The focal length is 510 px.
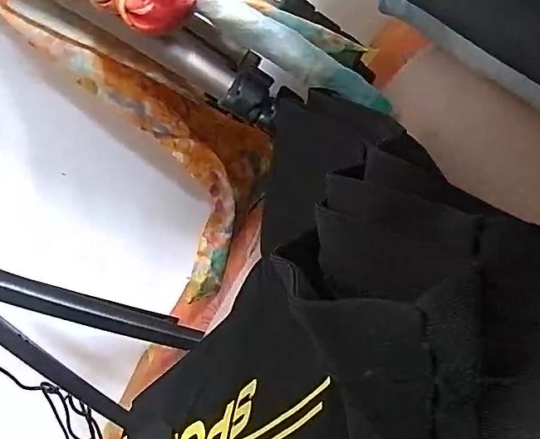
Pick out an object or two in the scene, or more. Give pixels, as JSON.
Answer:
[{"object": "pants", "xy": [395, 332]}]

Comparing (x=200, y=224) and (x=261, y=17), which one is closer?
(x=261, y=17)

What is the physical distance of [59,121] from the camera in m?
0.339

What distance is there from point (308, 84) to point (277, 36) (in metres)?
0.027

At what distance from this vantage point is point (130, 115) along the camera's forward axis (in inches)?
11.71

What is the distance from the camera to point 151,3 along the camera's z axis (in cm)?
21.1

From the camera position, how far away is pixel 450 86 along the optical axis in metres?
0.214

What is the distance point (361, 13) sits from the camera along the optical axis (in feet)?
1.064

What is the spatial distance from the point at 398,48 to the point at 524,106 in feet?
0.438

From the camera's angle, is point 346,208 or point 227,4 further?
point 227,4

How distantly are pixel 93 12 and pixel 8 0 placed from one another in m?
0.072

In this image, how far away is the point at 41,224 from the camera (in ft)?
1.223

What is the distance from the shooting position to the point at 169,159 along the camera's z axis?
0.362 m

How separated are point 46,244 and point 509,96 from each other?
342 millimetres

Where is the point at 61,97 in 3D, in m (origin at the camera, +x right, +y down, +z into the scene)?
(-0.147, -0.088, 0.332)

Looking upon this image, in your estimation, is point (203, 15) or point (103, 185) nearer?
point (203, 15)

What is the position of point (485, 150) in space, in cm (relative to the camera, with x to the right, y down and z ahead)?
(7.6, -2.7, 17.3)

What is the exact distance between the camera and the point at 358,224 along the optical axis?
6.26 inches
